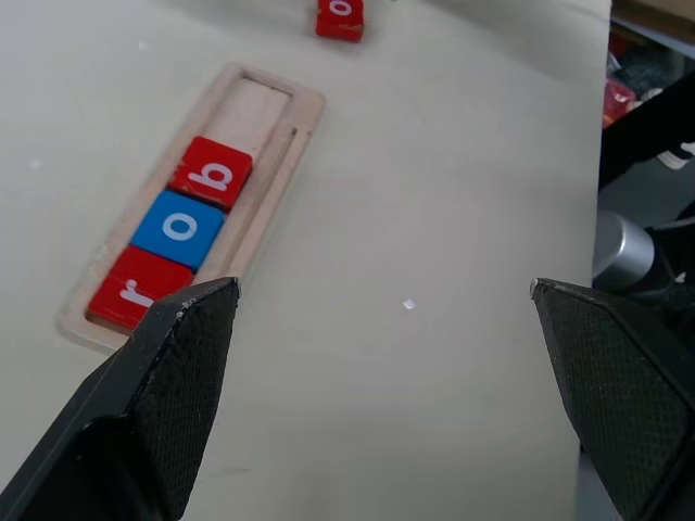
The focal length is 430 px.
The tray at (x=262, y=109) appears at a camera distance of 22.8 centimetres.
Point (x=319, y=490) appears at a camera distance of 15.7 centimetres.
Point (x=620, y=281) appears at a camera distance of 37.5 centimetres.
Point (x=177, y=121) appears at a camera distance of 21.4 centimetres.
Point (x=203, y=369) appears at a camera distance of 8.0 centimetres.
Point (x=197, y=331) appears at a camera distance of 7.7 centimetres.
